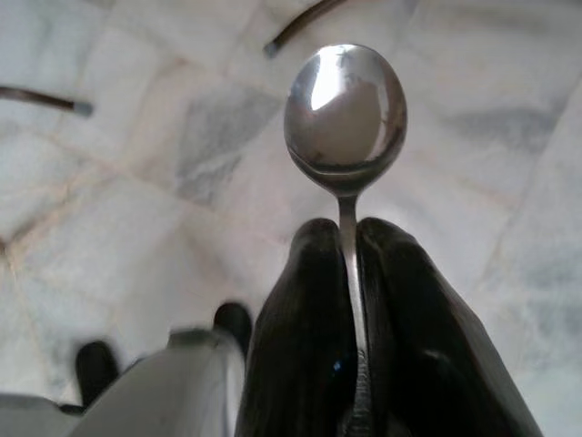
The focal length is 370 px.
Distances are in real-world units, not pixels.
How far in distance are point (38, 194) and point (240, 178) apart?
0.392 meters

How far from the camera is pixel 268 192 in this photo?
0.676 metres

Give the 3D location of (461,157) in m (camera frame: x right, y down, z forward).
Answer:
(0.313, -0.098, 0.671)

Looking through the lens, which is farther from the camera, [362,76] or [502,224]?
[502,224]

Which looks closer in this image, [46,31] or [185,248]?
[185,248]

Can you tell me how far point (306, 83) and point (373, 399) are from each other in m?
0.088

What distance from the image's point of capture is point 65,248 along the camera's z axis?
0.678m

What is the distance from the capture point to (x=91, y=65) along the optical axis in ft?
2.484

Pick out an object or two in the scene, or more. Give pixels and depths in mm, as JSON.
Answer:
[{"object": "steel spoon", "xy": [346, 113], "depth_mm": 110}]

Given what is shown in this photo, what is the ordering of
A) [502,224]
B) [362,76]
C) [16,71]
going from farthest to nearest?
[16,71] > [502,224] > [362,76]

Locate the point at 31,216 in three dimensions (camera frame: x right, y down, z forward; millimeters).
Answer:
(-494, 9, 692)

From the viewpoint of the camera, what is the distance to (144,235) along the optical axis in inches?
26.56

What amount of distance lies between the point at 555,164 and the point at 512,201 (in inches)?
4.22

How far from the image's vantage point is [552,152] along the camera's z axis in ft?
2.187

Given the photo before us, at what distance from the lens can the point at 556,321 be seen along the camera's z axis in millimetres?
620

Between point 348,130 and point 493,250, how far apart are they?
639 millimetres

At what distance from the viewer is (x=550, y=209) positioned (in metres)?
0.649

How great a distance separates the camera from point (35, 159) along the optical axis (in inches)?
28.04
